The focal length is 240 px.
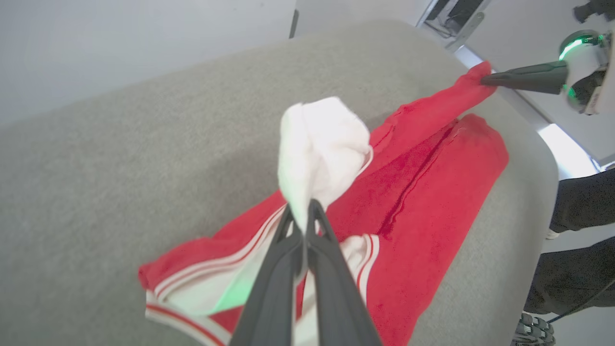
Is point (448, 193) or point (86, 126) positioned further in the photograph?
point (448, 193)

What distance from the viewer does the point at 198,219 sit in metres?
0.20

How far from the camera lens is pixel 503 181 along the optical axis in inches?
13.61

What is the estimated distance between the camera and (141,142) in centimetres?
23.2

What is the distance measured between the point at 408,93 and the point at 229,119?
289 millimetres

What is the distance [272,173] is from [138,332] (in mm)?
161

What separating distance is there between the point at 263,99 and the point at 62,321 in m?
0.26

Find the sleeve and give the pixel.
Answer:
[322,148]

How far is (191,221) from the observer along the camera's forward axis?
19.7 centimetres

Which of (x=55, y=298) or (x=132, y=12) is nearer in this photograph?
(x=55, y=298)

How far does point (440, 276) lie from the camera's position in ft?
0.76

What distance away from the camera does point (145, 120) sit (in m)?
0.25

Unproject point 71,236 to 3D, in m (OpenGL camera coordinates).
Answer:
(-0.183, -0.058, -0.171)

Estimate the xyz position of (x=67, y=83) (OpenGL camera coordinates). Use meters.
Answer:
(-0.362, 0.119, -0.333)

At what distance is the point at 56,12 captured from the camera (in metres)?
0.27

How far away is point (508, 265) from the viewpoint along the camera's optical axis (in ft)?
0.90

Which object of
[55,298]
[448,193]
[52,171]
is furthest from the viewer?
[448,193]

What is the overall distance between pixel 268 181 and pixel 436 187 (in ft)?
0.67
